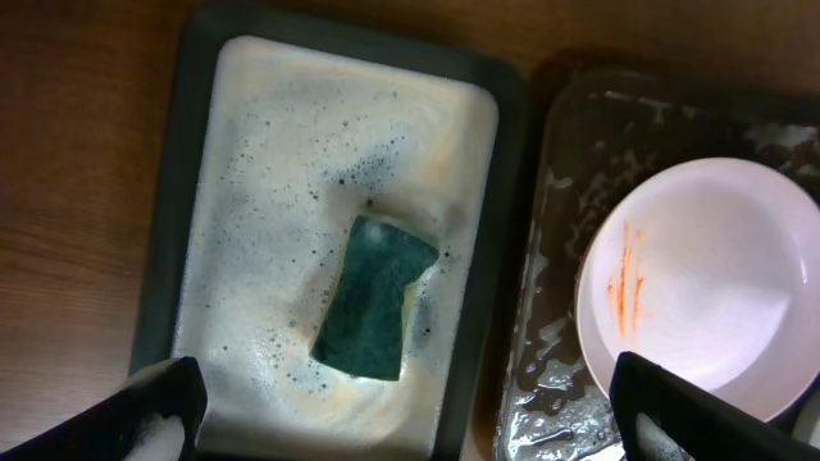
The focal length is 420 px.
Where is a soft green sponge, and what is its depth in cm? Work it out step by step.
Location: (388, 256)
Opposite edges: (351, 374), (399, 228)
Apparent size = √((399 - 351)² + (374 - 228)²) = 154 px
Actual size ≈ 8.8 cm
Depth = focal length · actual size / apparent size = 420 · 8.8 / 154 = 24.0 cm
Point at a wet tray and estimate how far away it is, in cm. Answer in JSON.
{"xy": [633, 122], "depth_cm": 27.7}
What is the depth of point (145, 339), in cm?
22.4
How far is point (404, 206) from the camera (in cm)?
26.2
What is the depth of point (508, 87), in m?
0.245
